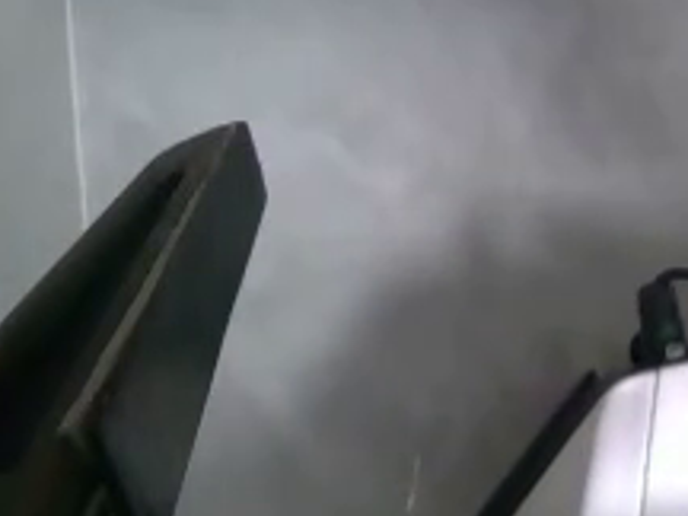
What distance separates point column 683, row 453 from the camera?
Options: 53.4 centimetres | 105.3 centimetres
=> 53.4 centimetres
From the camera, how far is point column 285, row 466?
Options: 139.8 centimetres | 77.5 centimetres
=> 77.5 centimetres
Need depth of point column 281, row 11 from the camera.
Options: 43.7 centimetres | 81.6 centimetres
=> 81.6 centimetres
Report the depth value at point column 648, row 33.
Options: 81.0 centimetres | 43.2 centimetres
=> 81.0 centimetres
What depth would a depth sensor at the camera report for point column 65, row 14?
Options: 80.1 centimetres | 150.5 centimetres
=> 80.1 centimetres
What distance separates point column 281, row 11 from point column 683, row 453?
Options: 21.9 centimetres | 10.3 centimetres | 46.6 centimetres | 99.0 centimetres
=> 46.6 centimetres
